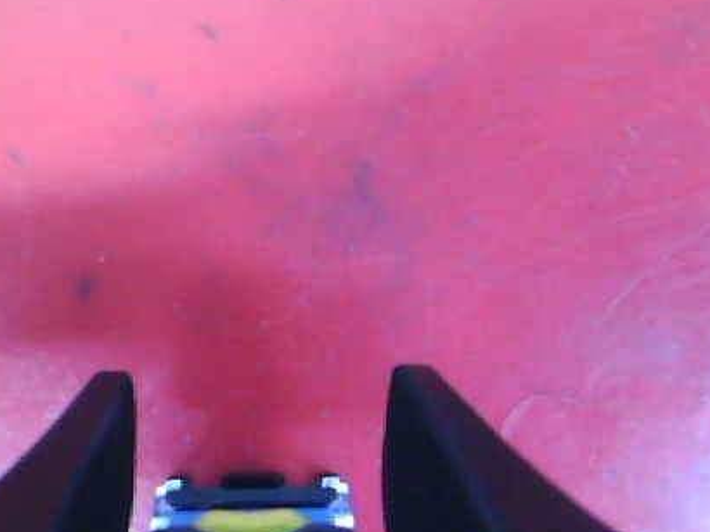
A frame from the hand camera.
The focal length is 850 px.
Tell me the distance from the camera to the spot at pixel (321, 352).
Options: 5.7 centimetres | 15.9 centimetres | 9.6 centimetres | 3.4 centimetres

15.9 centimetres

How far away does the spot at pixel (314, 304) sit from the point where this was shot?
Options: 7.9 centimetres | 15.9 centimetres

15.9 centimetres

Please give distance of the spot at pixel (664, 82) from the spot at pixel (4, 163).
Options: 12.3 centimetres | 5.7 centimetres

12.3 centimetres

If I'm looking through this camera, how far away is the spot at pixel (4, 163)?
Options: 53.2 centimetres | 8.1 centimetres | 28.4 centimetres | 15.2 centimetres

15.2 centimetres

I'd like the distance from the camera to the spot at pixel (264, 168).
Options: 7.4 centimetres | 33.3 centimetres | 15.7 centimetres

15.7 centimetres

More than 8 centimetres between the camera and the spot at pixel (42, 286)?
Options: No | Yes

Yes

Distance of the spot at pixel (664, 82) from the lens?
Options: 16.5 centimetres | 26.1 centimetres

16.5 centimetres

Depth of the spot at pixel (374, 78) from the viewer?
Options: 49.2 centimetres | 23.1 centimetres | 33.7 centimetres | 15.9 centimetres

15.9 centimetres

